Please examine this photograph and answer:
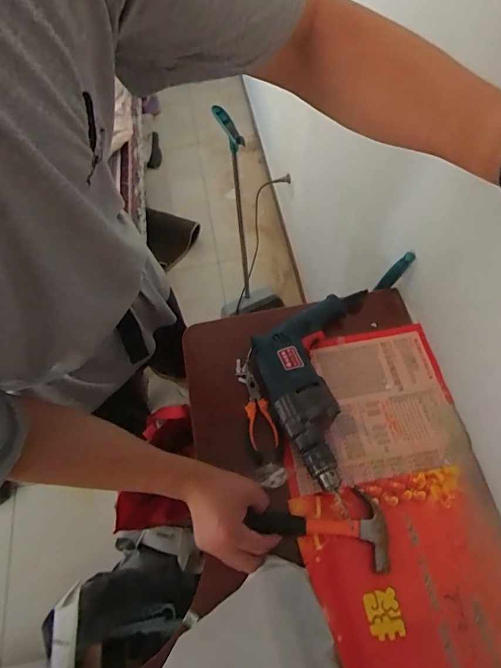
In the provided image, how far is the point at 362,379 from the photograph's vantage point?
67.7cm

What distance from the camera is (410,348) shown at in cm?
69.2

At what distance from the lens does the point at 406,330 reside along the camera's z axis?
705 mm

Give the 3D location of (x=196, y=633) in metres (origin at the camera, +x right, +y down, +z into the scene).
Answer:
(-0.059, 0.330, 0.455)

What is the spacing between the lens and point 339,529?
0.558m

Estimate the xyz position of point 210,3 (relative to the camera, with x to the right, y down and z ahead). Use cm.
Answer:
(-2.9, -23.7, 29.6)

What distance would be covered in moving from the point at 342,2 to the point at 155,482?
54.2 centimetres

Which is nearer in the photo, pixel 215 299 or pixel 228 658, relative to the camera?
pixel 228 658

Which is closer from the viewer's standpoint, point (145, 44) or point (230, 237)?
point (145, 44)

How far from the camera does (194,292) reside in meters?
1.736

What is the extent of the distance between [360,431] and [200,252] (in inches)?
53.58

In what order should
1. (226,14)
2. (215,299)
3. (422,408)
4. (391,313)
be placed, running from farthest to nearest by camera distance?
(215,299), (391,313), (422,408), (226,14)

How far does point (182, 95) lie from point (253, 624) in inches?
96.15

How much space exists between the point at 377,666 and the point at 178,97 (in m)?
2.520

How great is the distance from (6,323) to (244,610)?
0.420 m

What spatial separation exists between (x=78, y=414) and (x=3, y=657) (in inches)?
37.22

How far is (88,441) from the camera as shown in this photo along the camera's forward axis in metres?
0.510

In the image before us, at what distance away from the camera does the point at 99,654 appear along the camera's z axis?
2.646ft

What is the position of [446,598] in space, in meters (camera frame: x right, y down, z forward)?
(0.250, 0.337, 0.527)

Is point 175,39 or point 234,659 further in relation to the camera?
point 234,659

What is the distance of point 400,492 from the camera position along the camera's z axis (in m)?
0.595

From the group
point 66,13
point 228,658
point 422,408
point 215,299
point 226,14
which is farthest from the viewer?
point 215,299

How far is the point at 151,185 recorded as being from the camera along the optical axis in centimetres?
202.3
